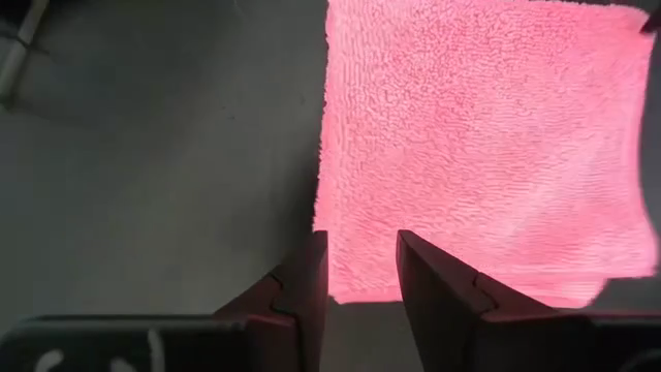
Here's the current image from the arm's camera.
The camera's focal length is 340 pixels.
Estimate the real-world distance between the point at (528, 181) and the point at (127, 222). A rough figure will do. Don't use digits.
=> eight inches
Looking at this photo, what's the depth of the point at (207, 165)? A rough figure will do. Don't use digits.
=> seven inches
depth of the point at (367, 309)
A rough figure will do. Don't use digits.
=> seven inches
